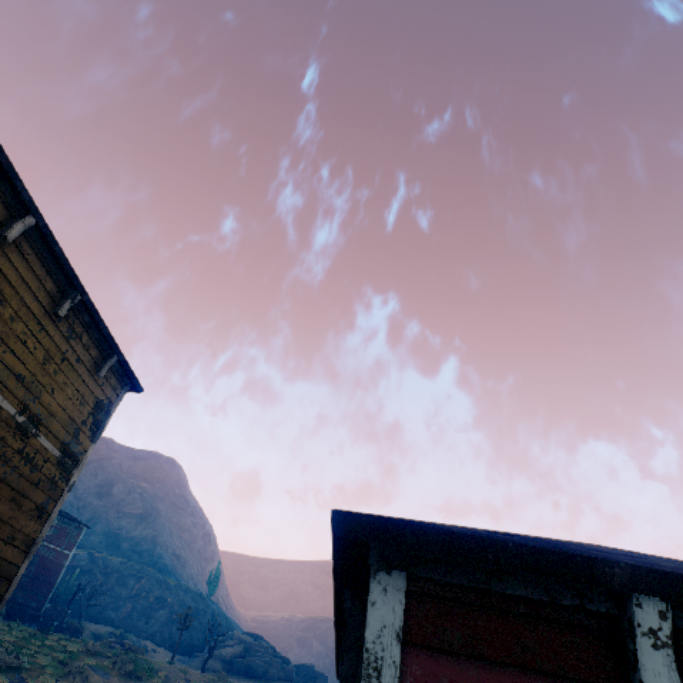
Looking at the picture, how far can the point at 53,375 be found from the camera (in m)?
7.80

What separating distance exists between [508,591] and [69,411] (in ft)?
27.5

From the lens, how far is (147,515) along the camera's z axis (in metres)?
67.8

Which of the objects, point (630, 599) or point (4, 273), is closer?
point (630, 599)

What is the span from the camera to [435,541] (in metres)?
2.23

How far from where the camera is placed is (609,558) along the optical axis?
2.36 metres

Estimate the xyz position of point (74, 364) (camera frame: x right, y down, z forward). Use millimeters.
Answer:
(-4865, 377, 8293)

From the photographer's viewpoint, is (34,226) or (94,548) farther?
(94,548)

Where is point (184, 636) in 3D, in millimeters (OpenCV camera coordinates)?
(-16521, 30713, 49624)

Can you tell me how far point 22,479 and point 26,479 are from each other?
0.33ft

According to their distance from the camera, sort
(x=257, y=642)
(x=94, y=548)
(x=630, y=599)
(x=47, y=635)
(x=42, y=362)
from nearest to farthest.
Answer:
1. (x=630, y=599)
2. (x=42, y=362)
3. (x=47, y=635)
4. (x=257, y=642)
5. (x=94, y=548)

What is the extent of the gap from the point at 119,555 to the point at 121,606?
42.8 ft

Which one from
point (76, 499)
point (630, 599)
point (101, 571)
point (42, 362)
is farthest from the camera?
point (76, 499)

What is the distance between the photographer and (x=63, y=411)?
8223 millimetres

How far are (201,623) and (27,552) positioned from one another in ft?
173

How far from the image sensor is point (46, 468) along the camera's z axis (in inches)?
317

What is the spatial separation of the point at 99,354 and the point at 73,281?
189 cm

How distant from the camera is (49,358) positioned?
301 inches

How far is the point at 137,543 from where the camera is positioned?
207 ft

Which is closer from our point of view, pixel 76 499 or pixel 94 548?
pixel 94 548

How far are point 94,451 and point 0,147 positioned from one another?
282 ft

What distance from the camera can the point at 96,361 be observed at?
350 inches

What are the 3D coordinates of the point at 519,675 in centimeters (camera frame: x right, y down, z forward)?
(79, 147, 213)
